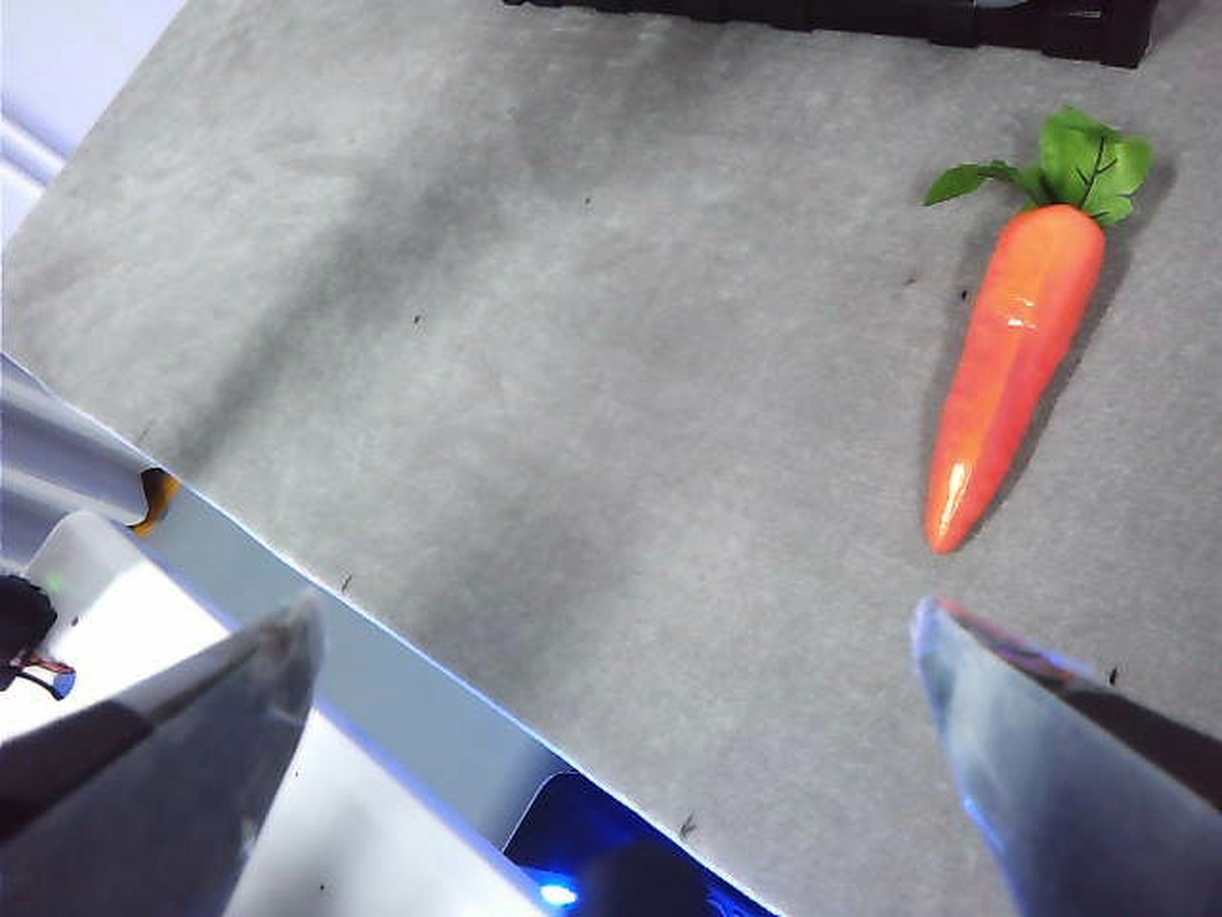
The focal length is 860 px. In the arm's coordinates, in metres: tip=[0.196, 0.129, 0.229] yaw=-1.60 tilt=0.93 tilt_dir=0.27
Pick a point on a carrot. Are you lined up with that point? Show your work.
Carrot: at (1045, 266)
Going straight down, the gripper lands at: (838, 799)
Offset right in the picture ≈ 0.103 m
Offset up in the picture ≈ 0.177 m
Picture right, in the arm's axes = (cos(yaw), sin(yaw)) = (cos(-1.60), sin(-1.60)) = (-0.029, -1.000)
Picture up, in the arm's axes = (-sin(yaw), cos(yaw)) = (1.000, -0.029)
Move = offset right × picture right + offset up × picture up = 0.103 × (-0.029, -1.000) + 0.177 × (1.000, -0.029) = (0.174, -0.108) m
Goal = tip + move = (0.196, 0.129) + (0.174, -0.108) = (0.370, 0.021) m
Distance to move = √(0.174² + (-0.108)²) = 0.205 m
Lined up (within 0.02 m)? 0.205 ≥ 0.02, so no
